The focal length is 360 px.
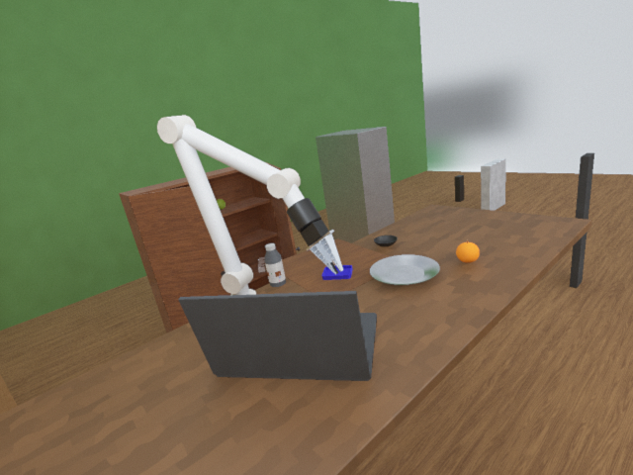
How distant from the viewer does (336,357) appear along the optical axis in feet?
2.23

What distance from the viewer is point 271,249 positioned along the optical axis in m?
1.12

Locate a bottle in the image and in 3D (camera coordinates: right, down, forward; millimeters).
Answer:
[274, 266], at (-132, 92, 1127)

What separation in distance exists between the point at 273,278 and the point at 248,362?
427mm

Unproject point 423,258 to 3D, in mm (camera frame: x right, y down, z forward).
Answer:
(340, 67, 1133)

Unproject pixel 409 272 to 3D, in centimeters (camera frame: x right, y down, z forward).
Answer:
(28.5, 10.7, 108.9)

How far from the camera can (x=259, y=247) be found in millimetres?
2620

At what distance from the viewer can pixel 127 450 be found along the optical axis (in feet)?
2.07

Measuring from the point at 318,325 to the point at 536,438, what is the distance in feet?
3.83

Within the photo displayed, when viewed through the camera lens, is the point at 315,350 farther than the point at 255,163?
No

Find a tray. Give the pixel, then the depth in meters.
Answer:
[342,275], 1.122 meters

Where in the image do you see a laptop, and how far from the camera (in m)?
(284, 334), 0.673 m

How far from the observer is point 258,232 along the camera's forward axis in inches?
99.70

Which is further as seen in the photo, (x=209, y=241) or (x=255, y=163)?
(x=209, y=241)

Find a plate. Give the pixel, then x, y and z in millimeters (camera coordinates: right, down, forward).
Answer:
(405, 269), at (275, 100, 1113)

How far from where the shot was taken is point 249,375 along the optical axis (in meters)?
0.75

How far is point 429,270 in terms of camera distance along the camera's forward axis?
42.06 inches

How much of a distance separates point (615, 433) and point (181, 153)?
1.70m

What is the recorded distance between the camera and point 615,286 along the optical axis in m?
2.09

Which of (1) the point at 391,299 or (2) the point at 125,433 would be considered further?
(1) the point at 391,299

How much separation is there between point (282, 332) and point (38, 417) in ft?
1.83
